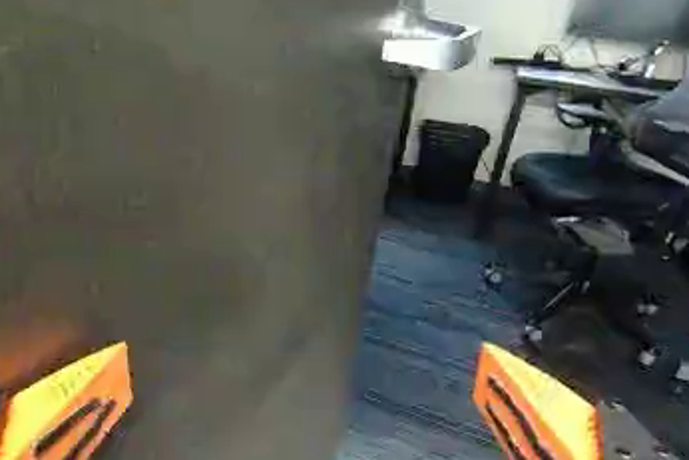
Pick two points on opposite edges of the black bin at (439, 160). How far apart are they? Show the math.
True span ≈ 30.8 cm
Endpoints: (419, 157), (476, 166)
Apparent span = √((476 - 419)² + (166 - 157)²) = 58 px
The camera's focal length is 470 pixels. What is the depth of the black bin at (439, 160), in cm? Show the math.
Depth = focal length × true span / apparent span = 470 × 30.8 / 58 = 249.6 cm
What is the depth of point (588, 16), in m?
2.16
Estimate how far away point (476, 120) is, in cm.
265.4
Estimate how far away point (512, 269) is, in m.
2.06
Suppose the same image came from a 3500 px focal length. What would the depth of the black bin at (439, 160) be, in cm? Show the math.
Depth = focal length × true span / apparent span = 3500 × 30.8 / 58 = 1858.6 cm
